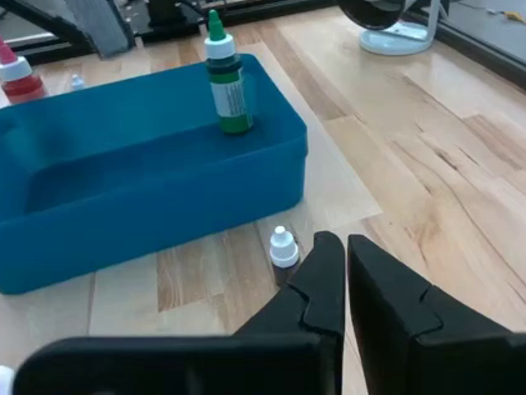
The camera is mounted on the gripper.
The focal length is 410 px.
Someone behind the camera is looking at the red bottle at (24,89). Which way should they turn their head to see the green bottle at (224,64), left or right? right
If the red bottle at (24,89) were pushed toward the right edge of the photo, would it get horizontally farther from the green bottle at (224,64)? no
